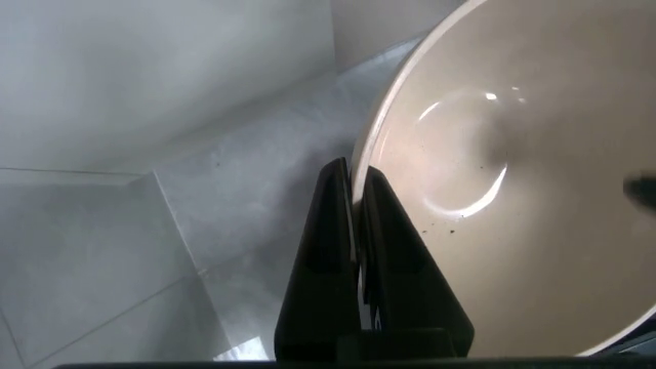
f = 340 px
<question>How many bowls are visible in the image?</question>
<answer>There is one bowl.</answer>
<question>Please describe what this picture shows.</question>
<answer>A black gripper is positioned at the rim of a glossy beige bowl, with grey tiles visible in the background.</answer>
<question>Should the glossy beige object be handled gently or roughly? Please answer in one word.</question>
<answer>Gently</answer>
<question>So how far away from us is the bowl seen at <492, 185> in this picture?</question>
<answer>18.5 cm</answer>
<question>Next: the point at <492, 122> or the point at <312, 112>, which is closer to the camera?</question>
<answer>the point at <492, 122></answer>
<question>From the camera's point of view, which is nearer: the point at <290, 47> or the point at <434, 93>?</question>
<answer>the point at <434, 93></answer>
